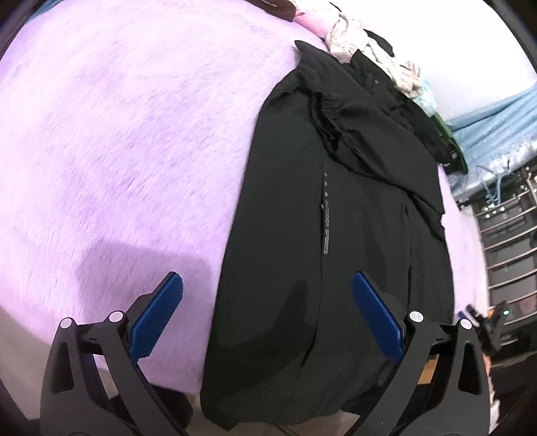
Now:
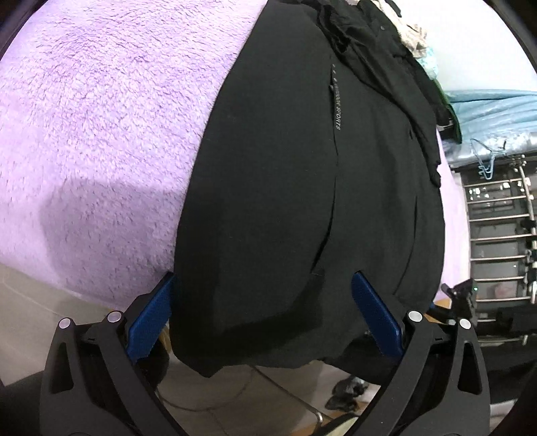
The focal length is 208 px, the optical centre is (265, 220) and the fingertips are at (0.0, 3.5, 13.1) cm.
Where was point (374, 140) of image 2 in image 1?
[363, 246]
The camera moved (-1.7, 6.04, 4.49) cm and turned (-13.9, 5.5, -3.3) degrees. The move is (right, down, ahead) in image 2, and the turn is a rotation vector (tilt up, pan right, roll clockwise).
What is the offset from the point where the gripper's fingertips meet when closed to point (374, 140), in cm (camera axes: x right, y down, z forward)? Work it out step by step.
Match in image 1: (363, 246)
Lens distortion: too large to triangulate
Depth ~ 16.9 cm
Right of the camera ~ 10.5 cm
Down from the camera ~ -7.7 cm
From the fingertips = (right, down, depth) - fingertips = (10.5, -7.7, 16.9) - (0.0, 3.5, 13.1) = (10.5, -11.2, 3.8) cm
Is that point where the fingertips would close? no
